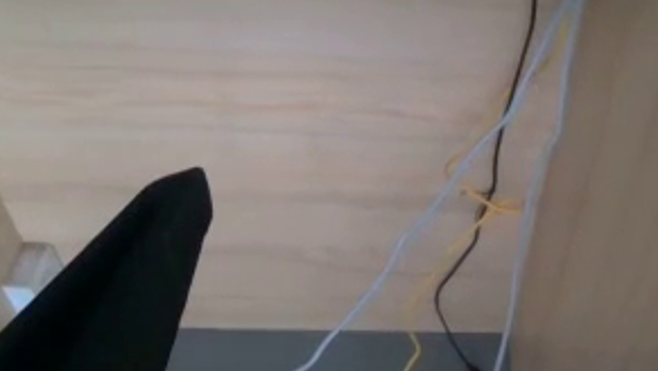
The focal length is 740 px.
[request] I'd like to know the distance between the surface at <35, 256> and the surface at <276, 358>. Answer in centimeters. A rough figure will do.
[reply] About 42cm
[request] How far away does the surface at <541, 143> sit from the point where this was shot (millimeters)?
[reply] About 1008mm
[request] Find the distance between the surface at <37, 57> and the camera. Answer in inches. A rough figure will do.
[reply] About 40in
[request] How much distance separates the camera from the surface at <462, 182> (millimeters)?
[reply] About 1082mm
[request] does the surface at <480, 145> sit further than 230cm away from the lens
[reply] No
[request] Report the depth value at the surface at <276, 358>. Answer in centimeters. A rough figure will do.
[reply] About 134cm
